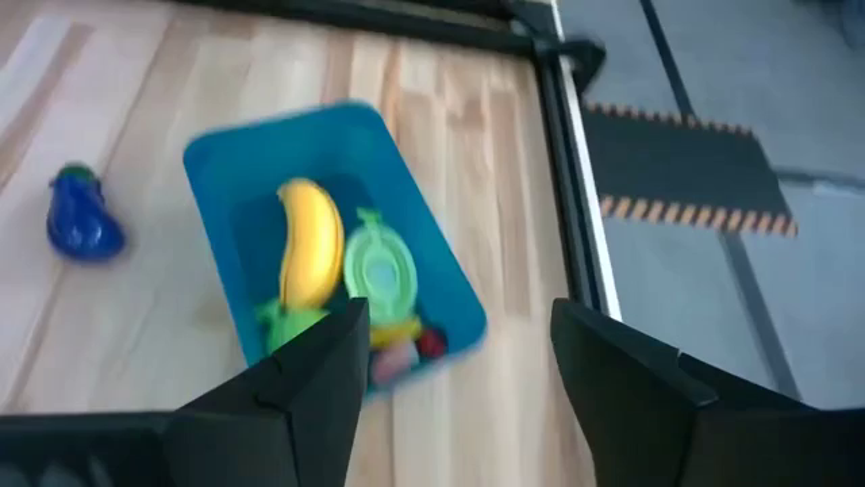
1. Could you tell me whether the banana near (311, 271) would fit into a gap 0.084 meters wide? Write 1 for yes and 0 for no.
1
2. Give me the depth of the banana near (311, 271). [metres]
0.284 meters
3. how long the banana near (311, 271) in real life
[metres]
0.088 meters
